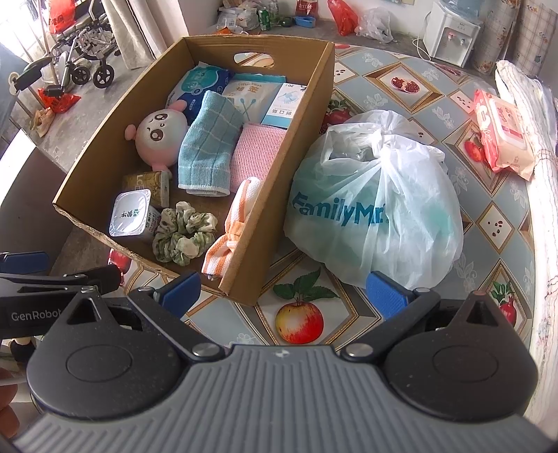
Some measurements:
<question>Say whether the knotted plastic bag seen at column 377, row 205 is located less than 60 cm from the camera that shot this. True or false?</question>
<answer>true</answer>
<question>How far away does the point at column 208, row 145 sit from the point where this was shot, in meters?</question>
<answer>roughly 0.345 m</answer>
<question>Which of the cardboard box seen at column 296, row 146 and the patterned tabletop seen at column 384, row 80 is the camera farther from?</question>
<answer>the patterned tabletop</answer>
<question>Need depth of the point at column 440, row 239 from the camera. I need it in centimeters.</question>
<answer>roughly 23.6 cm</answer>
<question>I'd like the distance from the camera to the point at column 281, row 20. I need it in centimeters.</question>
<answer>roughly 135.0 cm</answer>
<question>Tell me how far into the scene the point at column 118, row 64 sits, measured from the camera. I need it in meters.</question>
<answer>roughly 1.431 m</answer>
